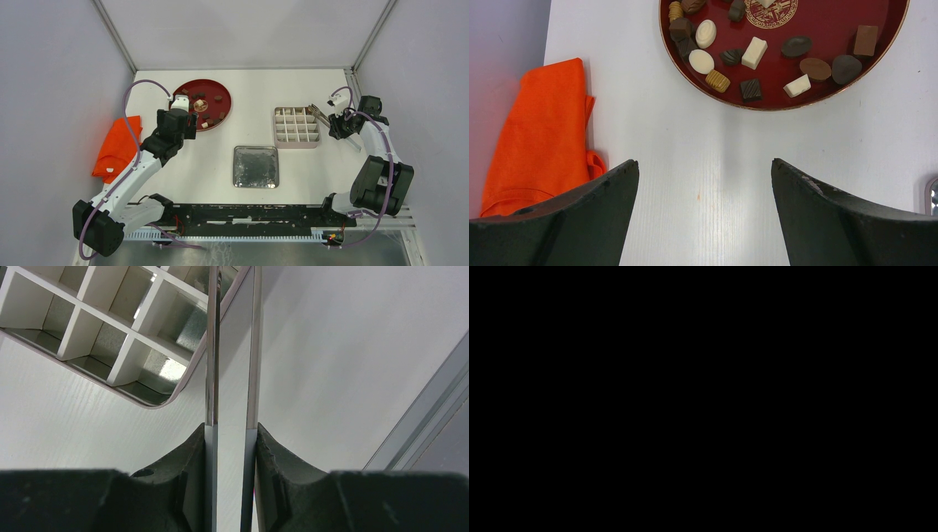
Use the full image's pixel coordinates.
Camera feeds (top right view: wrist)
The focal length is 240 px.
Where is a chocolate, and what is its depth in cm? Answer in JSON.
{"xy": [754, 52], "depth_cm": 30.2}
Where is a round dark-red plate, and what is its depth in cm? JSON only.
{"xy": [828, 28], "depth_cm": 29.9}
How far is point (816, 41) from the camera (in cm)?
30.1
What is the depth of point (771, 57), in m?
0.310
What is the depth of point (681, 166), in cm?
32.4
